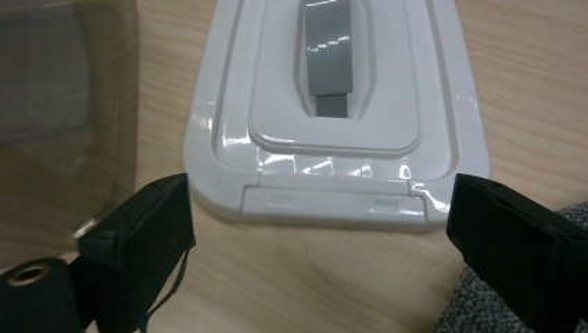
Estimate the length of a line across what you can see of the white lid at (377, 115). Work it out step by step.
Real size ≈ 17.0 cm
Endpoints: (190, 115), (479, 115)
Size in the image = 479 − 190 = 289 px
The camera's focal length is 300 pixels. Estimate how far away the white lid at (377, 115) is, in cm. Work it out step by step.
Depth = focal length × real size ÷ size in the image = 300 × 17.0 ÷ 289 = 17.6 cm
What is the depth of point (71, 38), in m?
0.22
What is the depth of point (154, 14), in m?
0.23
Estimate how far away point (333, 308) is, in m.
0.14
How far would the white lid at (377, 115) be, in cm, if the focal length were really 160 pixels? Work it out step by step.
Depth = focal length × real size ÷ size in the image = 160 × 17.0 ÷ 289 = 9.4 cm
